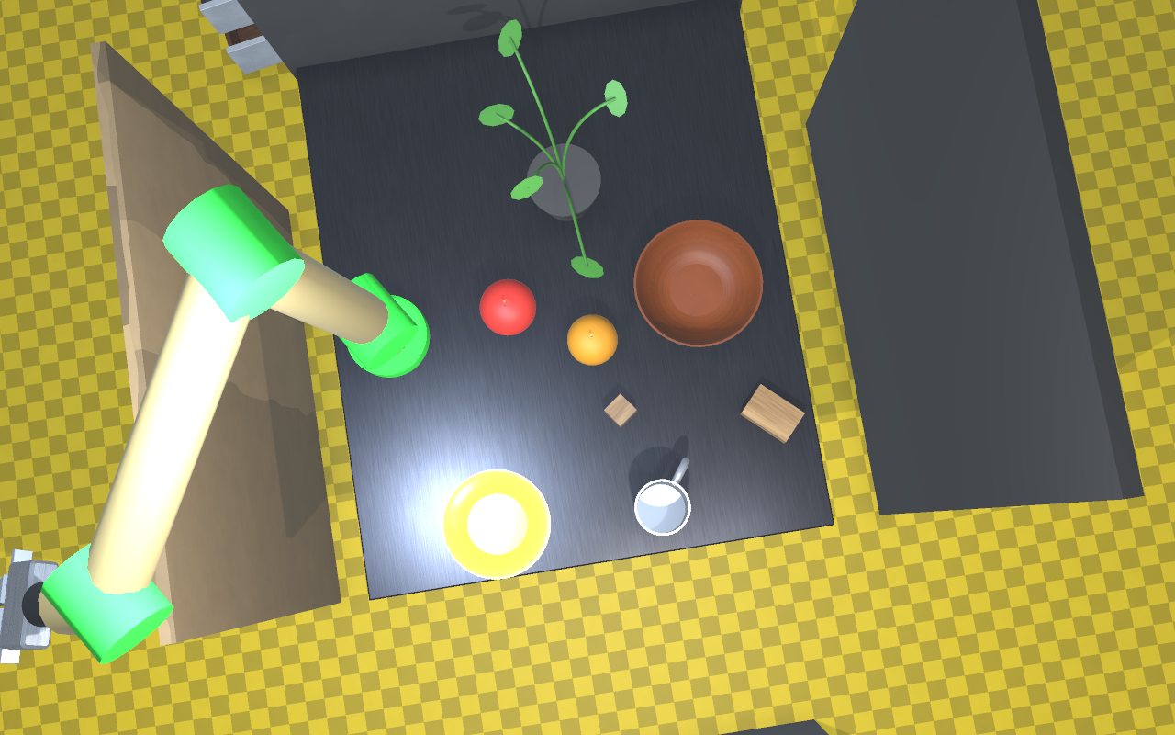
The range from the camera to point (929,495) is 2.00 m.
The plate located at (496,524) appears at a camera distance of 1.70 m.
Out of the cube located at (621,411) and point (806,347), closest to the camera is the cube located at (621,411).
The distance separating the plate located at (496,524) and point (929,495) is roughly 0.71 m.
Taking depth into account, the mug located at (664,504) and the block located at (772,413) are 0.18 m apart.
From the viewpoint of this photo, the mug located at (664,504) is 1.70 m away.
Point (144,515) appears at a camera distance of 1.17 m.
